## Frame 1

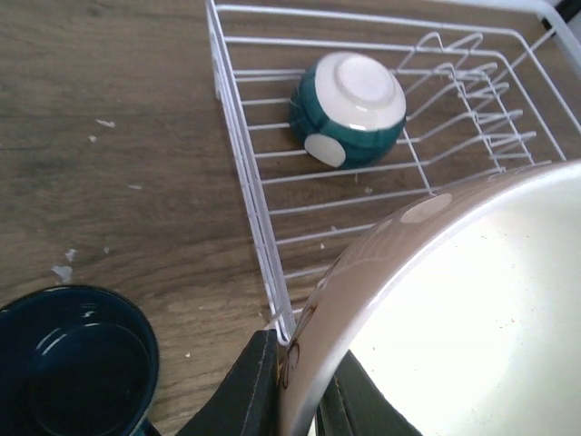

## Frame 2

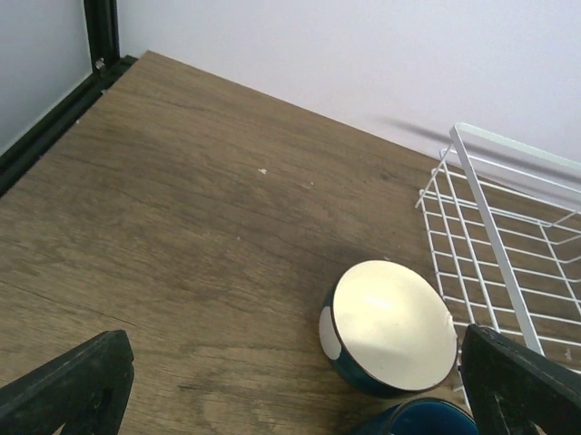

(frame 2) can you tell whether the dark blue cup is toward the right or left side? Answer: Right
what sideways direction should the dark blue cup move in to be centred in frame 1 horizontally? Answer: Right
